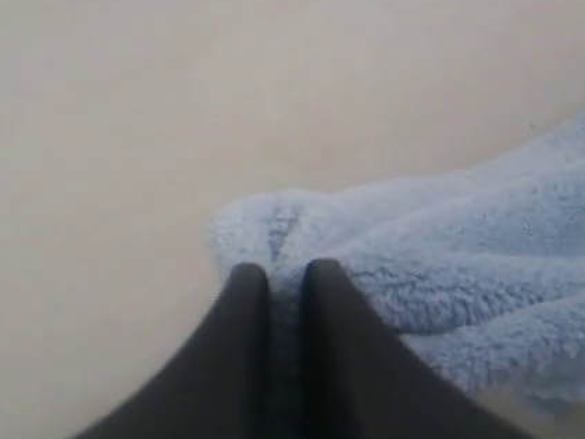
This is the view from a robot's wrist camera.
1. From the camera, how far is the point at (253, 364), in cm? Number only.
8.5
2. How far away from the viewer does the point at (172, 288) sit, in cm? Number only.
43.2
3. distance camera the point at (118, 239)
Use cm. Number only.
46.4
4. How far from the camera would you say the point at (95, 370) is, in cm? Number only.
42.6
